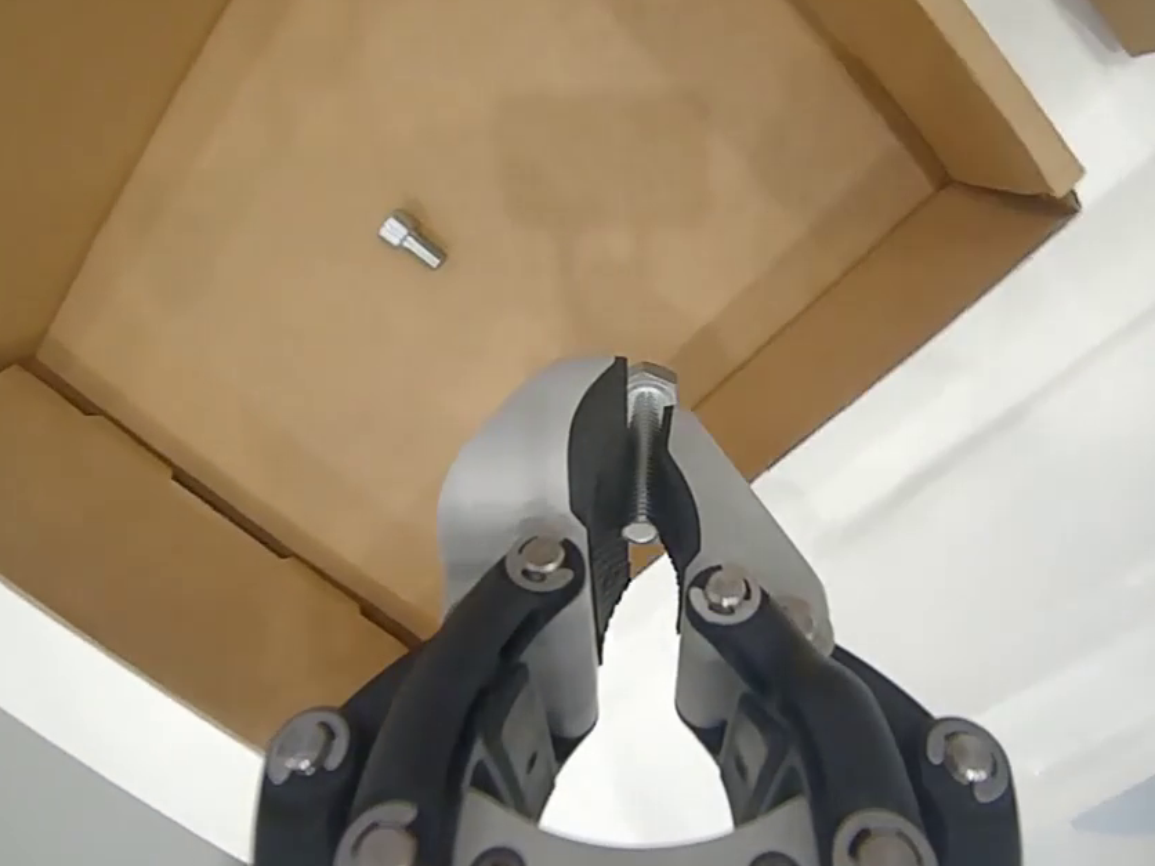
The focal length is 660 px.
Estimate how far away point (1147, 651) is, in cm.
28.5
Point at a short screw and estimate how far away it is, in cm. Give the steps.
Position in the image: (412, 238)
Edge pixels: (384, 221), (444, 256)
Size in pixels = √((444 − 384)² + (256 − 221)²) = 69 px
Real size ≈ 2.2 cm
Depth = focal length × real size ÷ size in pixels = 660 × 2.2 ÷ 69 = 21.0 cm
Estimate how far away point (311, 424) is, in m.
0.261
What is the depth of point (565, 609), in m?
0.088
